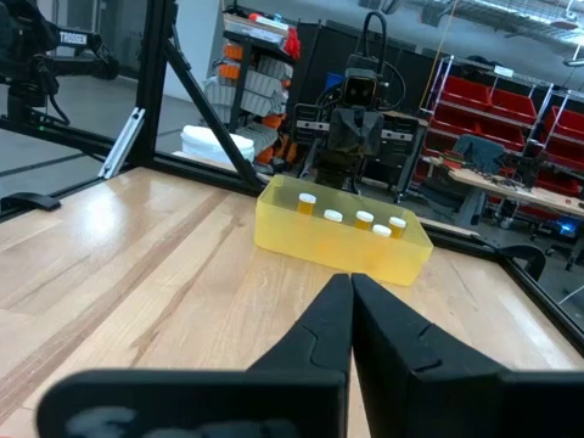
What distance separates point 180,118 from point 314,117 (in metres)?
3.435

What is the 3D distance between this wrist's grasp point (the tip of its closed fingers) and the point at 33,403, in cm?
25.7

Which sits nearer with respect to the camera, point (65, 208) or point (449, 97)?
point (65, 208)

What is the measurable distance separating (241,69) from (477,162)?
2043 millimetres

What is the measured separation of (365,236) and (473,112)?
3551 mm

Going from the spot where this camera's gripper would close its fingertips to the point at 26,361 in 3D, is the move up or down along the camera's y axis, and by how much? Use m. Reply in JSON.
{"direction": "down", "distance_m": 0.084}

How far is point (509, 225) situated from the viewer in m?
3.537

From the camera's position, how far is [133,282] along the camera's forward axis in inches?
16.10

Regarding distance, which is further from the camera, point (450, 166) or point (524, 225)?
point (524, 225)

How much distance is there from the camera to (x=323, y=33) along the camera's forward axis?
11.753 feet

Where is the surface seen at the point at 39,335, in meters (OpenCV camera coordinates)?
(-0.197, 0.091, 0.314)

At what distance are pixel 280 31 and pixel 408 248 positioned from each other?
2.429 metres

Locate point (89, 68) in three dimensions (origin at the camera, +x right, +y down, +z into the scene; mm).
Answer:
(-384, -285, 760)

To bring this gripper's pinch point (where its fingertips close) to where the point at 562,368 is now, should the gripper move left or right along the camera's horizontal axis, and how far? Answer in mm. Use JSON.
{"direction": "right", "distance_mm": 304}

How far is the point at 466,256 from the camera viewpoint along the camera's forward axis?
0.747 metres

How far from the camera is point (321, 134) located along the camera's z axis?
1.901 ft

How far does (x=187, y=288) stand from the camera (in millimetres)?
422

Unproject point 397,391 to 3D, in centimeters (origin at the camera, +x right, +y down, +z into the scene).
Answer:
(1.7, 2.8, 6.4)

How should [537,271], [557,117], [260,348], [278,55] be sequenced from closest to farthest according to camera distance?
[260,348]
[537,271]
[278,55]
[557,117]

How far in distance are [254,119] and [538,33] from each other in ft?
11.749

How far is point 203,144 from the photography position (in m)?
2.117

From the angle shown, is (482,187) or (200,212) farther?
(482,187)

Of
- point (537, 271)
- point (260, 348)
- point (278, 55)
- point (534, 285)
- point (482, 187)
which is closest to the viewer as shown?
point (260, 348)

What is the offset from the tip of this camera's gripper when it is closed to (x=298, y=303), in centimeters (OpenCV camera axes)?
(-0.8, 7.7, 33.6)

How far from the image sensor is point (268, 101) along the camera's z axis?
276.8 cm

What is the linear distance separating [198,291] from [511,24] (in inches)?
206.45

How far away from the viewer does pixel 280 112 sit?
9.840ft
